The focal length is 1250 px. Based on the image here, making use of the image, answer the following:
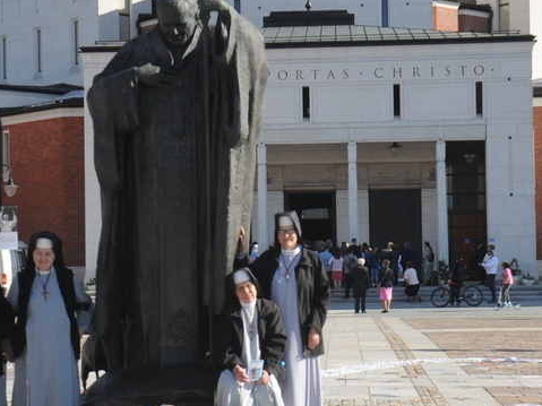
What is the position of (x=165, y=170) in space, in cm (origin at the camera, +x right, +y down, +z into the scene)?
(-88, -28, 1048)

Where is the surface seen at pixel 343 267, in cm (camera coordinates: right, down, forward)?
(240, 214, 4145)

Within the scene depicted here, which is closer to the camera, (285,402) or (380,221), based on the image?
(285,402)

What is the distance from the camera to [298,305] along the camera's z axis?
10.9 m

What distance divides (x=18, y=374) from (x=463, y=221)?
39.3 m

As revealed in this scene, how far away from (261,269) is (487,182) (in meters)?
35.3

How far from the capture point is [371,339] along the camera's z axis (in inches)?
944

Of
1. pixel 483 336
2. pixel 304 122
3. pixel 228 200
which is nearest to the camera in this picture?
pixel 228 200

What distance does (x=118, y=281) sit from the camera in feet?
34.6

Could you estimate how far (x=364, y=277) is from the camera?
3479 cm

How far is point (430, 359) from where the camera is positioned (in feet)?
64.3

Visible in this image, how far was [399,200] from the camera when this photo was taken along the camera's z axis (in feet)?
160

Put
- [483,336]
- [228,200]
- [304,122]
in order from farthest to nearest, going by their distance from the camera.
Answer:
[304,122]
[483,336]
[228,200]

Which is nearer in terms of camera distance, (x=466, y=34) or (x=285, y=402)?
(x=285, y=402)

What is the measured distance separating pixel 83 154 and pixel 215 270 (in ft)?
129

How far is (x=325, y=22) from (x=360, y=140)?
23.5 ft

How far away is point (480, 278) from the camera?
1853 inches

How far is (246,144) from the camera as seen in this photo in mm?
10472

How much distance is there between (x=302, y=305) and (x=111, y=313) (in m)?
1.66

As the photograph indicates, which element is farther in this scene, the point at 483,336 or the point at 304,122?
the point at 304,122

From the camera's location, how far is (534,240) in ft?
147

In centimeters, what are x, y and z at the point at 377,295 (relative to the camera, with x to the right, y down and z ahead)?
(353, 308, 4145)

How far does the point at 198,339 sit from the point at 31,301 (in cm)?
148
